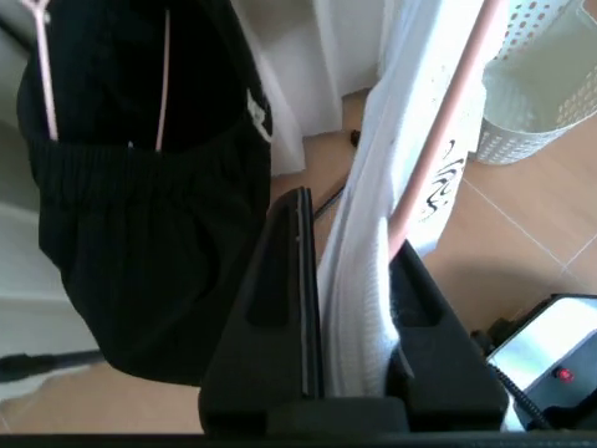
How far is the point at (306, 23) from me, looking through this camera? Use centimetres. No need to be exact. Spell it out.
Eighty-five centimetres.
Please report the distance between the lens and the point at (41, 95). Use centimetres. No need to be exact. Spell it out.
Twenty-five centimetres.
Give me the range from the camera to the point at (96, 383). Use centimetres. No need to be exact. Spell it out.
One hundred thirty-two centimetres.
